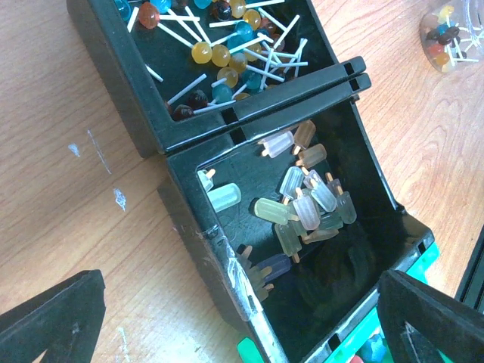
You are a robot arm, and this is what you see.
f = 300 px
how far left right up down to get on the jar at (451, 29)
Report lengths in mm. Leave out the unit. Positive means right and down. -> [245, -90]
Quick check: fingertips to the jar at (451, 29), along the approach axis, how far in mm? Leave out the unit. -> 316
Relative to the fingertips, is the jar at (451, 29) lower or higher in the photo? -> higher
